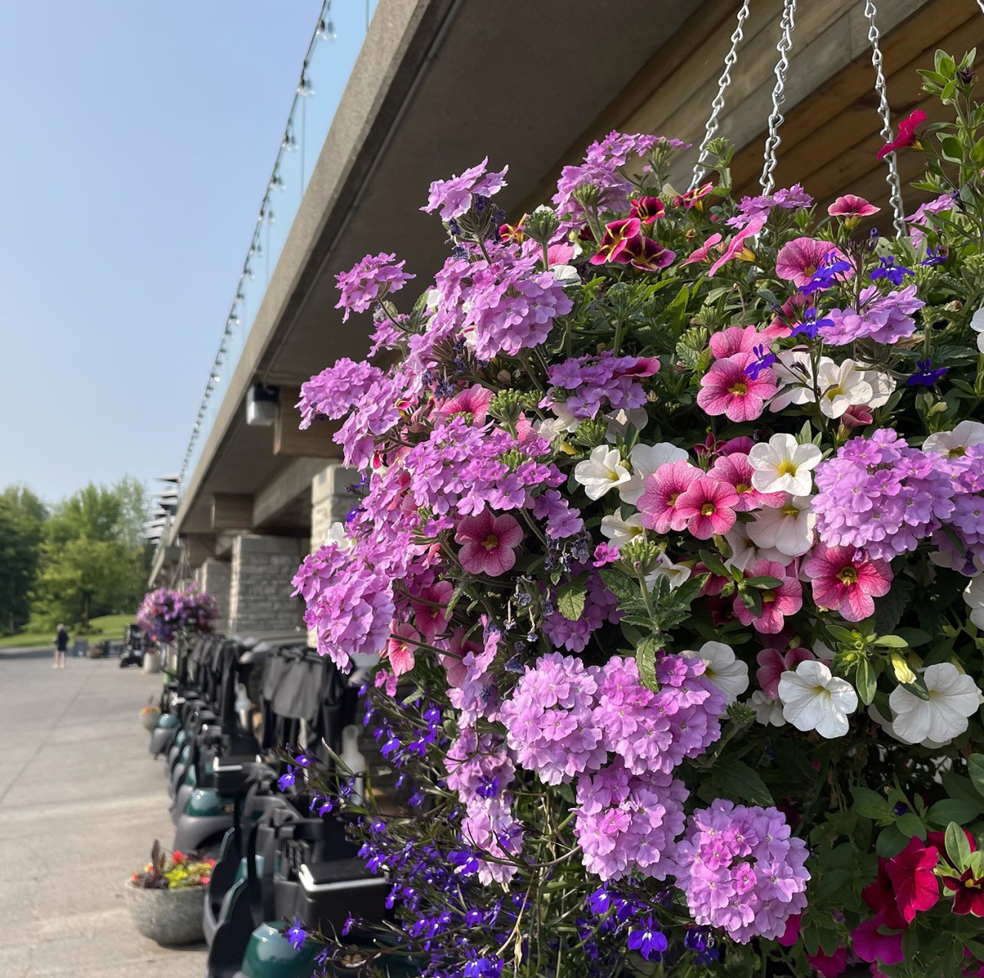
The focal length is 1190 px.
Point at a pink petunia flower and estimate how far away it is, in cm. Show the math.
Pixel: (847, 580)
Opposite edges: (805, 562), (886, 593)
Size in pixels = sqrt((886 - 805)**2 + (593 - 562)**2) = 87 px
Real size ~ 4.2 cm
Depth = focal length * real size / size in pixels = 1190 * 4.2 / 87 = 57.4 cm
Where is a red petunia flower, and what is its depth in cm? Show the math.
Pixel: (914, 878)
Opposite edges: (910, 923), (916, 836)
Size in pixels = sqrt((916 - 910)**2 + (923 - 836)**2) = 87 px
Real size ~ 4.1 cm
Depth = focal length * real size / size in pixels = 1190 * 4.1 / 87 = 56.1 cm
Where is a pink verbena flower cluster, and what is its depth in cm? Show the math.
Pixel: (742, 869)
Opposite edges: (703, 809), (781, 935)
Size in pixels = sqrt((781 - 703)**2 + (935 - 809)**2) = 148 px
Real size ~ 7.1 cm
Depth = focal length * real size / size in pixels = 1190 * 7.1 / 148 = 57.1 cm
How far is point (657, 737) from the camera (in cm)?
57.3
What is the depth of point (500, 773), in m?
0.668
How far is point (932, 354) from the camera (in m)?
0.600
